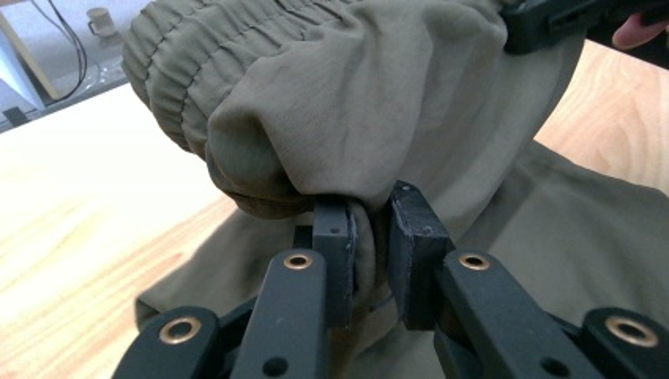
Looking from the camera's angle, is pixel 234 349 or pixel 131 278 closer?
pixel 234 349

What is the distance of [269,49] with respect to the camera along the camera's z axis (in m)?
0.106

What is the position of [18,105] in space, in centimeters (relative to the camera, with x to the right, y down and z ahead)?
(-115.0, -30.8, 123.6)

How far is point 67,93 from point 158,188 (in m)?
1.483

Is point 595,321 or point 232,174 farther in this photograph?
point 232,174

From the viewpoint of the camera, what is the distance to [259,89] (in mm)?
91

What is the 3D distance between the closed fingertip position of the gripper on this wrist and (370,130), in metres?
0.031

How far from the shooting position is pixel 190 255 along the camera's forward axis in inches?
8.47

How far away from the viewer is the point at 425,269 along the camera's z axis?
0.078 m

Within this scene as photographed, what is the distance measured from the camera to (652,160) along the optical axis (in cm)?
29.1

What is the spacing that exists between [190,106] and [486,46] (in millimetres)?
106

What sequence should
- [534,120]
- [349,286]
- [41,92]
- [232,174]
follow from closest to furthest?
1. [349,286]
2. [232,174]
3. [534,120]
4. [41,92]

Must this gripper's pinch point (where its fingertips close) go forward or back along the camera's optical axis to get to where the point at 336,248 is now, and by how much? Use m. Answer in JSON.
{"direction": "back", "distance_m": 0.034}

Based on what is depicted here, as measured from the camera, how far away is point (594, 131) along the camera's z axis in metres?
0.310

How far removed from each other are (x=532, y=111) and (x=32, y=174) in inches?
12.96

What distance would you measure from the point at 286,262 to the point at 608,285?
23.6 centimetres

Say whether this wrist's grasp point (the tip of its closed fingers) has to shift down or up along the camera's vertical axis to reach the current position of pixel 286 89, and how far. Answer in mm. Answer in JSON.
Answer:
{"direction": "up", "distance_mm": 34}

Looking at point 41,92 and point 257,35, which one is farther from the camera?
point 41,92

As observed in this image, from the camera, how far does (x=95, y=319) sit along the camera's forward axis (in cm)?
18.7

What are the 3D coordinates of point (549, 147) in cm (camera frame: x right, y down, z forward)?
(18.6, -3.6, 29.5)

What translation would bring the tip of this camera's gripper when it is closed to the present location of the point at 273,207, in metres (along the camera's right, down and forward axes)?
(-0.031, -0.001, 0.008)

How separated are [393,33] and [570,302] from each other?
20.3cm

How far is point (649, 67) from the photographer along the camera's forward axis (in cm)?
38.5

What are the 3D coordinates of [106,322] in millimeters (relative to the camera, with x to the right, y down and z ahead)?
(-125, 73, 186)

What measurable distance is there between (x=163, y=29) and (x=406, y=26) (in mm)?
80

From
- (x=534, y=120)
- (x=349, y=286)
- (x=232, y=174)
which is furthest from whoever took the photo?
(x=534, y=120)

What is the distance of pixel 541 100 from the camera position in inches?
6.92
